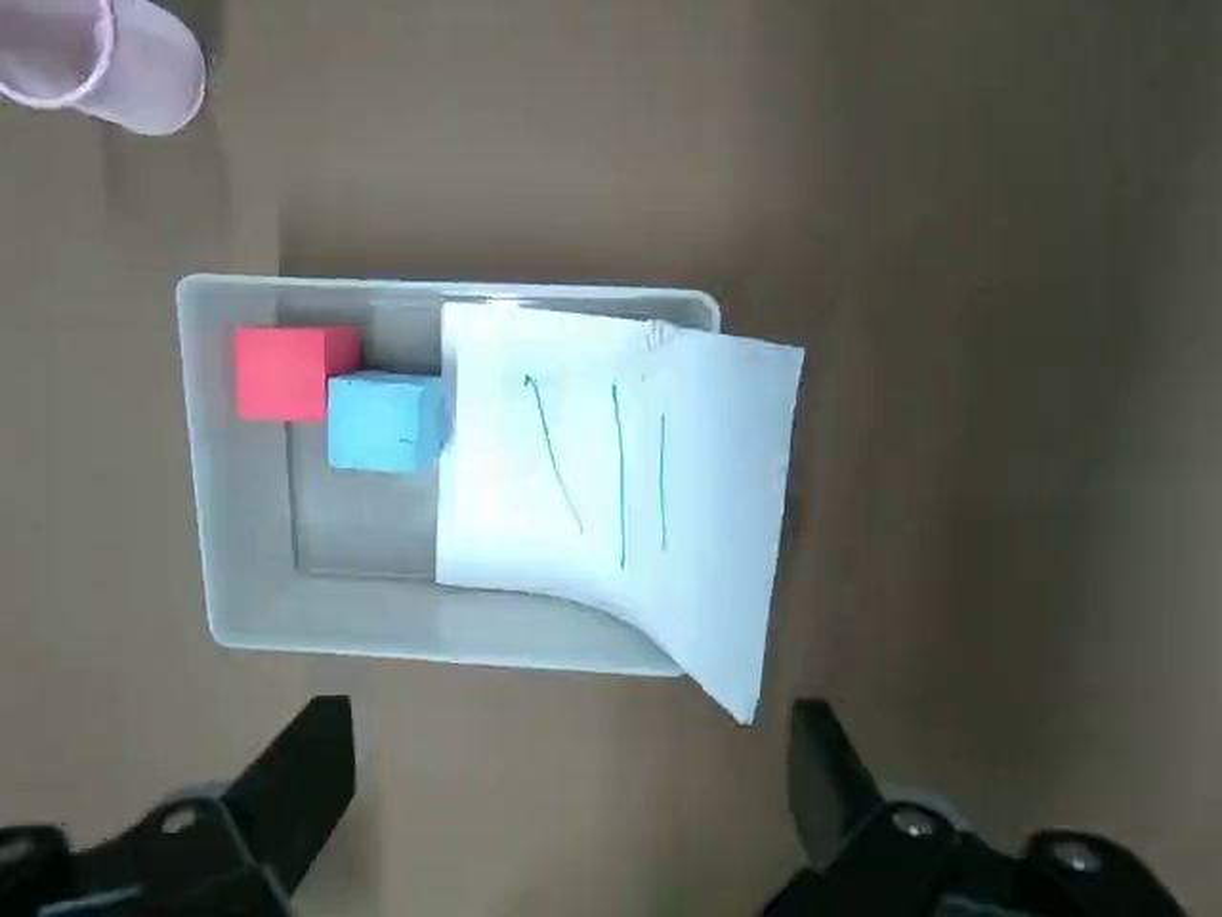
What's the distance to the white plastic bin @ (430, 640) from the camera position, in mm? Approximately 497 mm
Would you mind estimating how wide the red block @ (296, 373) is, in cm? Approximately 6.6 cm
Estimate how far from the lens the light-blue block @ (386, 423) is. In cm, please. Approximately 48.9 cm
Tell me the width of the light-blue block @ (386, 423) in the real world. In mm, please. Approximately 76 mm
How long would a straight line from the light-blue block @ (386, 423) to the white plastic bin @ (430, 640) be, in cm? Approximately 14.8 cm
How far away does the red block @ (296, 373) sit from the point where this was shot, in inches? Approximately 18.9 in
